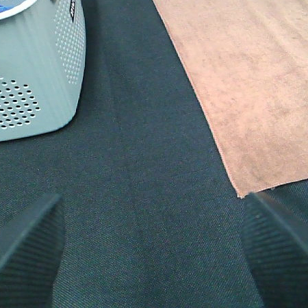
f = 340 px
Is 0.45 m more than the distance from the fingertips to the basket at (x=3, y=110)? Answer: yes
